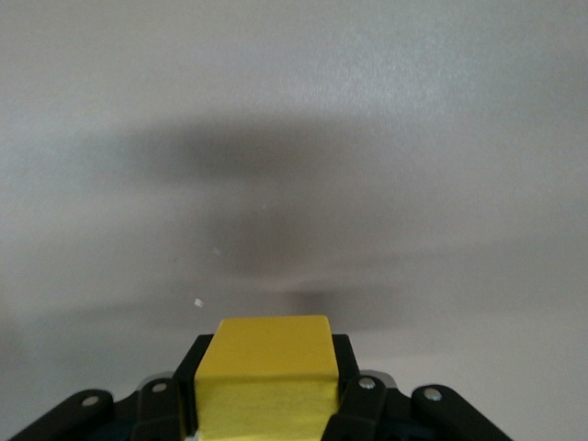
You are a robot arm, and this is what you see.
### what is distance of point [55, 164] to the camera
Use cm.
Roughly 19.0 centimetres from the viewpoint.

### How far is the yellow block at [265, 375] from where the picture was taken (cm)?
Roughly 12.2 centimetres from the viewpoint.

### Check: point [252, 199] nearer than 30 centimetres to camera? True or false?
true

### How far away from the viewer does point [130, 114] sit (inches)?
I'd estimate 7.1 inches.

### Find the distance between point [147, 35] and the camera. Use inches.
It's roughly 6.7 inches from the lens.

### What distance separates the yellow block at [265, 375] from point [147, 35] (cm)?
Close to 16.3 centimetres.

